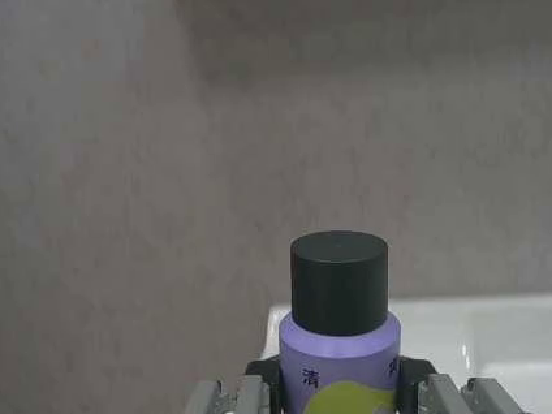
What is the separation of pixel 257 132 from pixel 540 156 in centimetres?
27.6

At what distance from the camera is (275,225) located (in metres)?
0.526

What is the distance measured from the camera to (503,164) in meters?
0.474

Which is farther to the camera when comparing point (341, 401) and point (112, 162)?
point (112, 162)

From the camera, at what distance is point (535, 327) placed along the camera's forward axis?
1.506 ft

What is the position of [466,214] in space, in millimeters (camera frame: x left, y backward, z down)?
(-190, -488, 7)

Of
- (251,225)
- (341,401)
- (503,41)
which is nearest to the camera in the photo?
(341,401)

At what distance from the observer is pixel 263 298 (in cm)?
54.1

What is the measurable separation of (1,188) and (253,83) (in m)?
0.302

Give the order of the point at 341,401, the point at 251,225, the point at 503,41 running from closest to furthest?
the point at 341,401 < the point at 503,41 < the point at 251,225

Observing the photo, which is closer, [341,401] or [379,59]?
[341,401]

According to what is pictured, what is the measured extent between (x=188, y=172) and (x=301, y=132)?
0.125 metres

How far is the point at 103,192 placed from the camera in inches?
21.84

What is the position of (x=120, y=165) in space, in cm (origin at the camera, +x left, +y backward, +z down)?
(16.2, -54.7, -4.2)

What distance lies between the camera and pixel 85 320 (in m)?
0.586

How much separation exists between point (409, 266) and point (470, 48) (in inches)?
8.46

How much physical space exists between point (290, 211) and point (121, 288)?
0.213 m

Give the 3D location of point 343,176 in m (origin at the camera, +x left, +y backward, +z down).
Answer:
(-0.068, -0.506, -0.030)

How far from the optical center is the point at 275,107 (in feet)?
1.666

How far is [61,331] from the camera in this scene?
59.4cm

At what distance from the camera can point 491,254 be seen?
48.8 cm

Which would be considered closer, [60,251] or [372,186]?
[372,186]

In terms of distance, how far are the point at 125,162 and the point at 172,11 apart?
15.7cm
